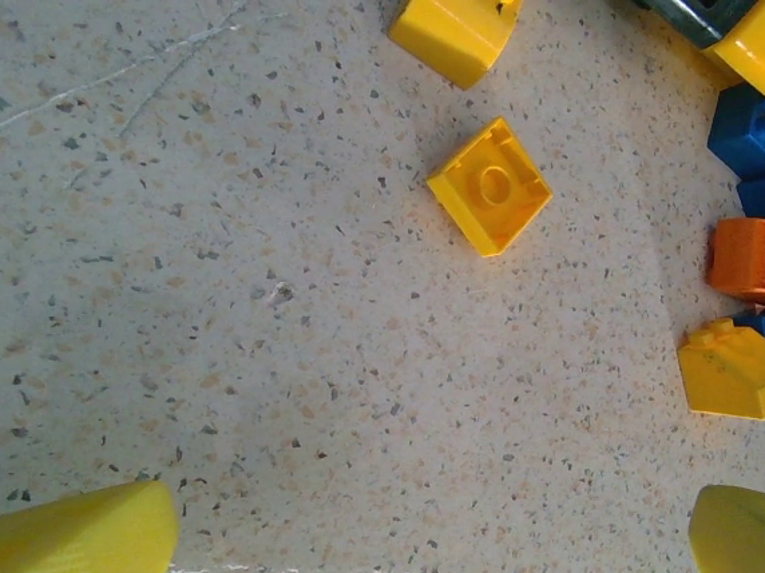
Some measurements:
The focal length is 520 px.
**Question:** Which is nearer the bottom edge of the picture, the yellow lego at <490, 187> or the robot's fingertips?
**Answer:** the robot's fingertips

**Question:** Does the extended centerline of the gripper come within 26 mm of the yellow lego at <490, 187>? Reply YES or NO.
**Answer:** NO

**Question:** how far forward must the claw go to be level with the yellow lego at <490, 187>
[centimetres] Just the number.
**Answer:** 9.4

